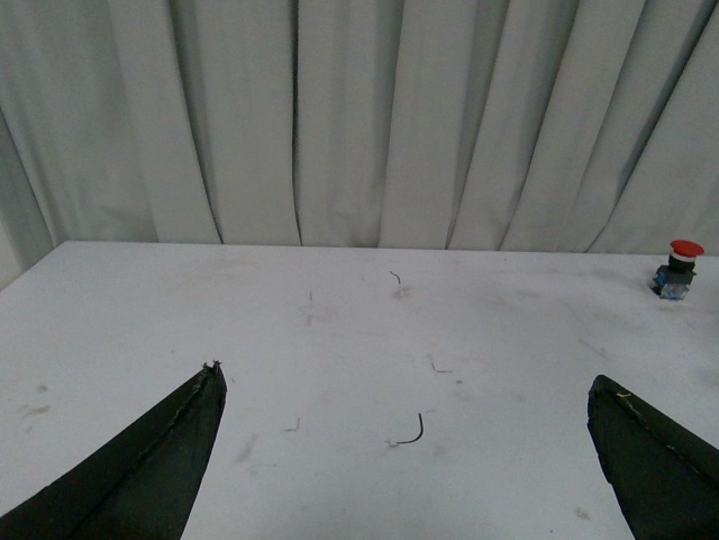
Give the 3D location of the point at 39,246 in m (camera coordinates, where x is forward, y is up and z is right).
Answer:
(0.663, 0.044, -0.479)

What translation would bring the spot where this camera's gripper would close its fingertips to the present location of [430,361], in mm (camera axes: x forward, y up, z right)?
(385, -71, 68)

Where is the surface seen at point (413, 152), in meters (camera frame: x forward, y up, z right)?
(0.595, 0.165, 0.072)

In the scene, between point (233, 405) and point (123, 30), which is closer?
point (233, 405)

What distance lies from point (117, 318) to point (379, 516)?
0.385 m

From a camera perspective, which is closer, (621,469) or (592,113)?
(621,469)

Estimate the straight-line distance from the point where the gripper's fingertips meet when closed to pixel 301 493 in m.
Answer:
0.292

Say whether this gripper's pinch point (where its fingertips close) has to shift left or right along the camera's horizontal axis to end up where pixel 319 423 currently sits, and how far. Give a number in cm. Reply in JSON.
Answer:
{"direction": "left", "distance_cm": 4.6}

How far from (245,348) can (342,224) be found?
264mm

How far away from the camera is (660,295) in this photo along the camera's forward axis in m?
0.615

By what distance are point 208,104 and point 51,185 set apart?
0.907 ft

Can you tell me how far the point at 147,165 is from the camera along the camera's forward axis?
0.601 m

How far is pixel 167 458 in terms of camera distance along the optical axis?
7.7cm

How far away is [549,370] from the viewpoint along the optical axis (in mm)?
480

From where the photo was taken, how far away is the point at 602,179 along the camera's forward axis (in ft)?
2.048

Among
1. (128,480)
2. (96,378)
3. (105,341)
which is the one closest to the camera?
(128,480)

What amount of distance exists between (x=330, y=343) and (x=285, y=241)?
243 millimetres

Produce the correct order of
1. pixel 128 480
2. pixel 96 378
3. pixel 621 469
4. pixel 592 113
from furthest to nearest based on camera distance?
1. pixel 592 113
2. pixel 96 378
3. pixel 621 469
4. pixel 128 480

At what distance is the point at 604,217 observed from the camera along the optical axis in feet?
2.186

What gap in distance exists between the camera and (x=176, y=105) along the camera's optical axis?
0.553m

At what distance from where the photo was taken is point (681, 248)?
585mm

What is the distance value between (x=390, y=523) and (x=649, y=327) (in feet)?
1.385

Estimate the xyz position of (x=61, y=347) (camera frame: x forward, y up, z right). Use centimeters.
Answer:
(48.7, -7.7, -32.8)

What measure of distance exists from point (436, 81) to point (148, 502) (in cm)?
55.6

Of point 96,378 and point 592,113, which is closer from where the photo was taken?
point 96,378

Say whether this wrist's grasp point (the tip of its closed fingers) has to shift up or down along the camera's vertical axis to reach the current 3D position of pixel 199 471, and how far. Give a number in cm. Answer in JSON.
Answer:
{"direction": "down", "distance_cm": 1.8}

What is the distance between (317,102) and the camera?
0.562 m
